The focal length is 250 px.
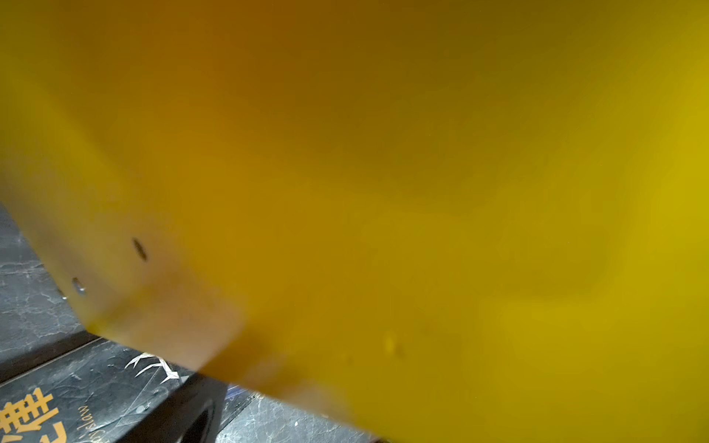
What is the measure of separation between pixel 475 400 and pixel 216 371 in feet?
0.26

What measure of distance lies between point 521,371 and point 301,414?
41.9 cm

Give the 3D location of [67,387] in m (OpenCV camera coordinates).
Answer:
(-0.242, 0.132, 0.211)

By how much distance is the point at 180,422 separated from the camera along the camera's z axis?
0.07m

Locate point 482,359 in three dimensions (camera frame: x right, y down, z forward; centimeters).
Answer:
(2.5, 2.5, 4.9)

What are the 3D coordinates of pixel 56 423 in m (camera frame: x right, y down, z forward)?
(-0.241, 0.156, 0.203)

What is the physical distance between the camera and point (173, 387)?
0.25 m

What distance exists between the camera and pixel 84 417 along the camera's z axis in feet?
0.71

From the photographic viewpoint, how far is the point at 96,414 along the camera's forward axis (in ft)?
0.72

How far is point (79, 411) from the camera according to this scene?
0.21m

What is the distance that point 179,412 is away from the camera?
6.9 cm

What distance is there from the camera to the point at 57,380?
20.8cm

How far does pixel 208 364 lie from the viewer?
8.6 centimetres

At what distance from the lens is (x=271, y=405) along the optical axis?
340mm
